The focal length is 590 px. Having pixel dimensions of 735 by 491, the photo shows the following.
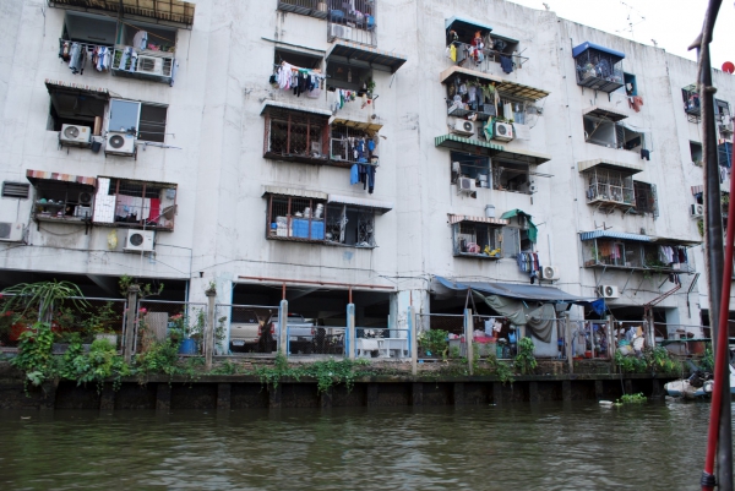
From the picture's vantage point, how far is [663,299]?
2795 centimetres

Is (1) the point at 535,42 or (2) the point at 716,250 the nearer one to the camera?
(2) the point at 716,250

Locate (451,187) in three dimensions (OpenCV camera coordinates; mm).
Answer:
(3469, -2380, 24422)

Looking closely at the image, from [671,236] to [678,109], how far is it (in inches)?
296

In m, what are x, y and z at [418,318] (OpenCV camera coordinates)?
(1.82, 2.63, 21.11)

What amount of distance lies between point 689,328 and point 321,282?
18388mm

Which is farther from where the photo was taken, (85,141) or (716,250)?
(85,141)

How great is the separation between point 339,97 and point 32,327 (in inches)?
532

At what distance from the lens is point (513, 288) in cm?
2298

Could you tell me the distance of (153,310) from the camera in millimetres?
19078

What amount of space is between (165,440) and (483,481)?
233 inches

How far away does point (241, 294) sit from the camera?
944 inches

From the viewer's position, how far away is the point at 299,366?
1656 cm

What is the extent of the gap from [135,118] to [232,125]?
3.28 metres

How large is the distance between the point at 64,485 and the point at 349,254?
612 inches

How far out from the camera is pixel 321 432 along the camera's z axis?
39.2 ft

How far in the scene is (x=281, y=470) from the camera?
821 centimetres

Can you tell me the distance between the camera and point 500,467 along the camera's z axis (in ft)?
28.3

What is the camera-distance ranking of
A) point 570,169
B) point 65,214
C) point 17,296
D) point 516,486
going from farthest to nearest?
point 570,169 → point 65,214 → point 17,296 → point 516,486

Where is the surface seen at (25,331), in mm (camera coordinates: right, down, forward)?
(-8417, 2108, 14523)

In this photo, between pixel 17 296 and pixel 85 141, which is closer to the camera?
pixel 17 296

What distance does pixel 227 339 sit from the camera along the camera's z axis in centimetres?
1809

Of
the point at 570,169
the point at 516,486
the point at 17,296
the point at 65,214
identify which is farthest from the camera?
the point at 570,169
